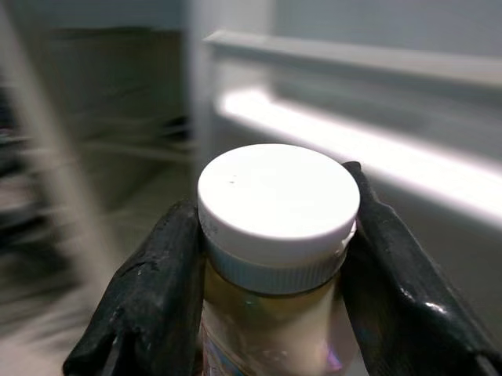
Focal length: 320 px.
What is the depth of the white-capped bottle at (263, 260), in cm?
7.4
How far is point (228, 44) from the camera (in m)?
0.21
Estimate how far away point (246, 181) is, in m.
0.08
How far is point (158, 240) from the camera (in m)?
0.07
